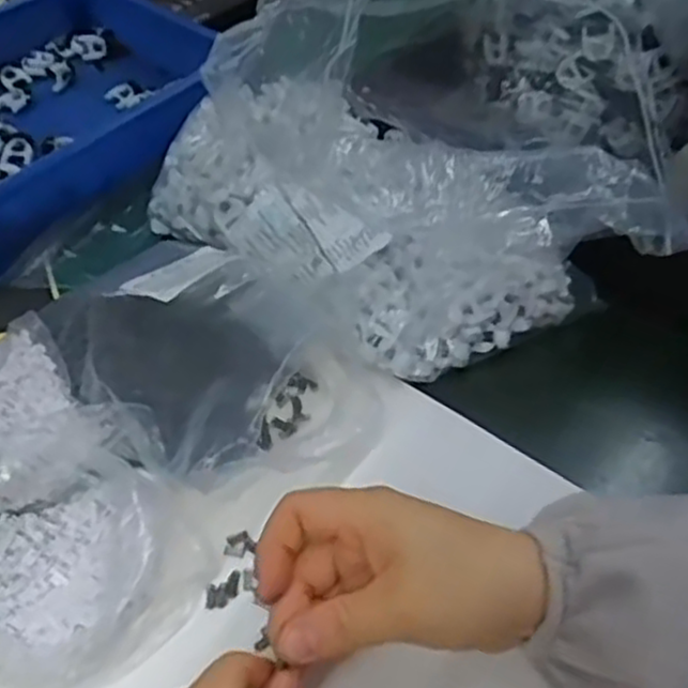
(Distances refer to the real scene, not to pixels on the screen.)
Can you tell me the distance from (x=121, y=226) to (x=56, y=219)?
5.0 cm

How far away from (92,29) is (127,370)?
17.42 inches

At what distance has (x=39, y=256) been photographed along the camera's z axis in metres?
0.562

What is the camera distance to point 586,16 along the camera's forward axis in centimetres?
49.3

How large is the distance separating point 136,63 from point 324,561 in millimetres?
567

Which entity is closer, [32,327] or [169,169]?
[32,327]

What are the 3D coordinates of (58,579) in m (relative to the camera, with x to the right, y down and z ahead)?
(-0.145, 0.120, 0.391)

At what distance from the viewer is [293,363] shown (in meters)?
0.471

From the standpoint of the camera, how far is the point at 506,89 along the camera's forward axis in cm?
54.6

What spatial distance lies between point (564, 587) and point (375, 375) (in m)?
0.199

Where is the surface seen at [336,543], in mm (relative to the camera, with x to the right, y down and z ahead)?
(-3, 84, 323)

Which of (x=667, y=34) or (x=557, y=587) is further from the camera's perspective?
(x=667, y=34)

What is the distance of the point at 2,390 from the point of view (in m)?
0.435

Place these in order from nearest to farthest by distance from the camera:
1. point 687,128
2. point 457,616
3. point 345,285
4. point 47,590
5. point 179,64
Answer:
point 457,616 < point 47,590 < point 345,285 < point 687,128 < point 179,64

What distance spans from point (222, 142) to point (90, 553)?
0.282 metres

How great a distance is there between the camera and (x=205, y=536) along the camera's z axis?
404 millimetres

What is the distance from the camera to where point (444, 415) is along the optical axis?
0.472 m

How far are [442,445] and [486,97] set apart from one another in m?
0.276

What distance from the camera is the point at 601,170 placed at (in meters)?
0.412

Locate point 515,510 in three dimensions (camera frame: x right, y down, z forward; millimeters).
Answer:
(104, 101, 462)

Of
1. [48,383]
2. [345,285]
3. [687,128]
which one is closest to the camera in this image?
[48,383]

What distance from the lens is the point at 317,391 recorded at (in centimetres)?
47.1

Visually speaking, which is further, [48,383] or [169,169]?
[169,169]
